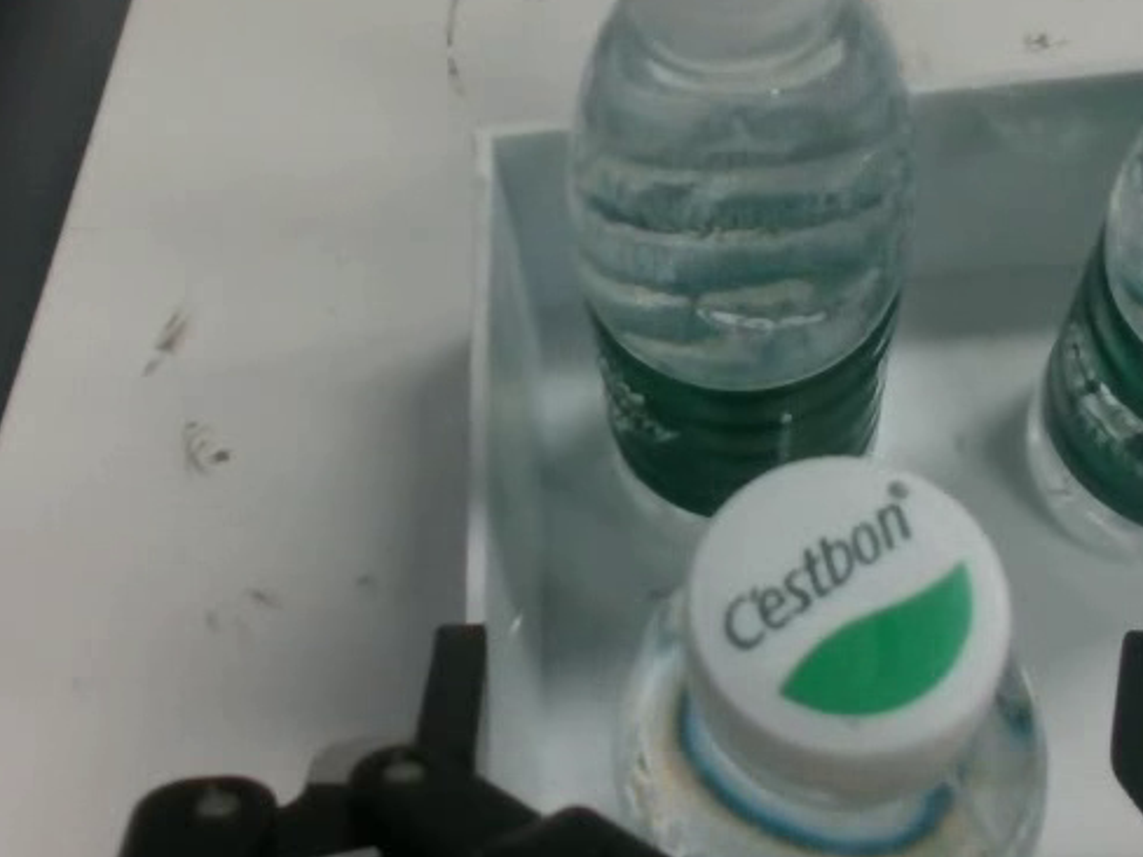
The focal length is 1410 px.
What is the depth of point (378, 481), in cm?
35.0
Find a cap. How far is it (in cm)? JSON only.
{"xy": [849, 607], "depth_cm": 13.9}
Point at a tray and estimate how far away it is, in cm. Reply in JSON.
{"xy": [572, 565], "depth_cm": 33.0}
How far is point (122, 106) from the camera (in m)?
0.410
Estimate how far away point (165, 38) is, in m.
0.419
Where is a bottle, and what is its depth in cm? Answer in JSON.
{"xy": [743, 144], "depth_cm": 20.6}
